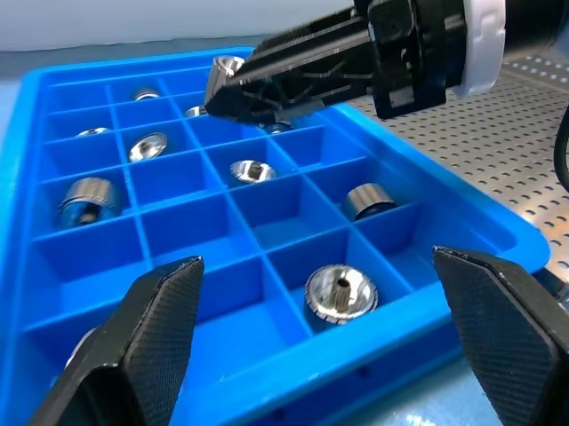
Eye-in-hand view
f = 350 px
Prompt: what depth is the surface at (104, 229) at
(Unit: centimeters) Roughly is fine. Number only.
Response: 18

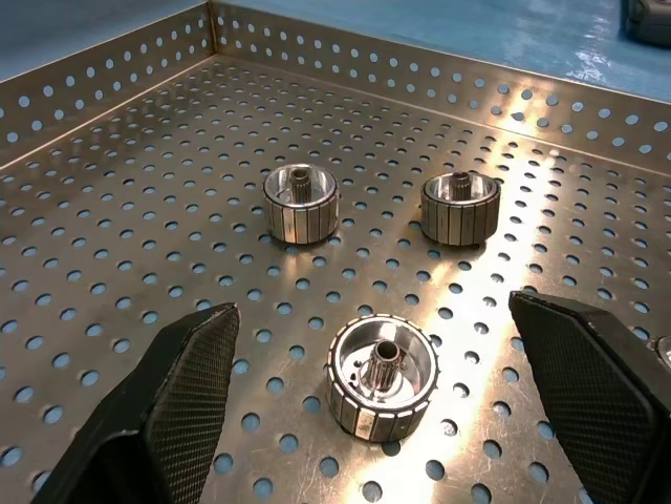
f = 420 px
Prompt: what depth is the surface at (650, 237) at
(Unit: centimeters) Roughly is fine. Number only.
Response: 25

